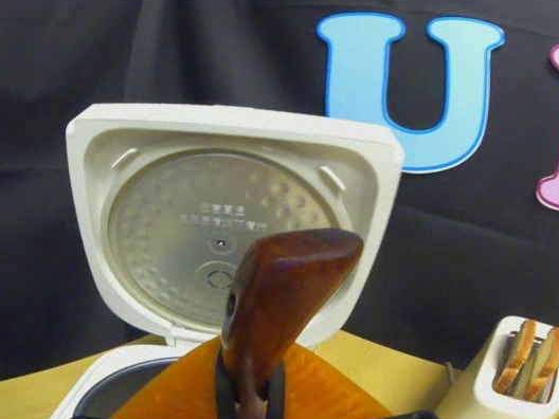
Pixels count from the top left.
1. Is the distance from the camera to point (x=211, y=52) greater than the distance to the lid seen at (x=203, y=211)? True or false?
True.
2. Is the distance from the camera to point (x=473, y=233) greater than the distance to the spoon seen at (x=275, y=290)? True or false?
True.
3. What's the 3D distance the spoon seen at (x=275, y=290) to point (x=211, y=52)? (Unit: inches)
It's about 24.5 in.
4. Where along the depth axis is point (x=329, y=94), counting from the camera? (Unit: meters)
It's about 0.530 m away.
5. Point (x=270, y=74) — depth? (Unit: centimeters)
Point (x=270, y=74) sits about 55.5 cm away.
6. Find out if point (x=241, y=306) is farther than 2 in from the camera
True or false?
True.
